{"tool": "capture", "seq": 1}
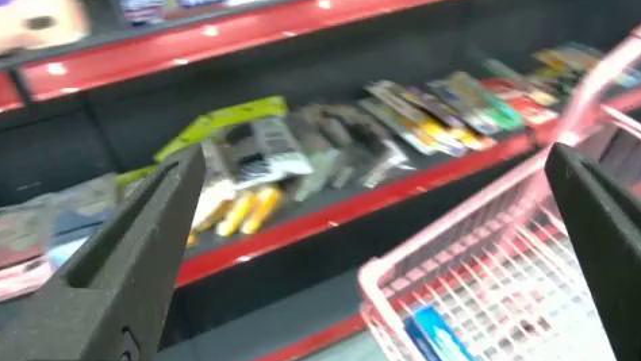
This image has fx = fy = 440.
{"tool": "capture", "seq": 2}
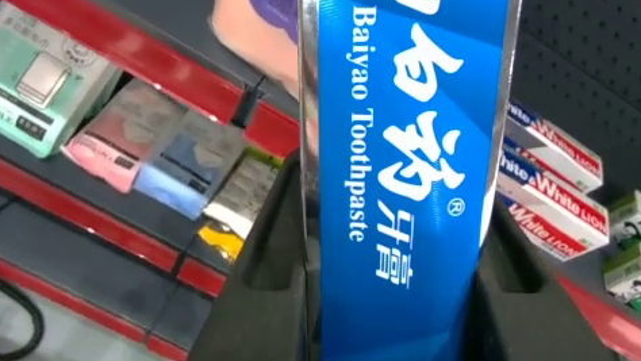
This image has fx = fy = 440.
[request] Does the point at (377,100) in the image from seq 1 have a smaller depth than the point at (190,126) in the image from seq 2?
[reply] No.
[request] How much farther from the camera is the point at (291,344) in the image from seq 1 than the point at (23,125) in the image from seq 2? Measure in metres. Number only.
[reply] 0.419
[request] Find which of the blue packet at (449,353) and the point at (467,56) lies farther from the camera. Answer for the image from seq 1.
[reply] point at (467,56)
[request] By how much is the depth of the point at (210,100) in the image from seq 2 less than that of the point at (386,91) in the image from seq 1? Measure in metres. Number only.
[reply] 0.678
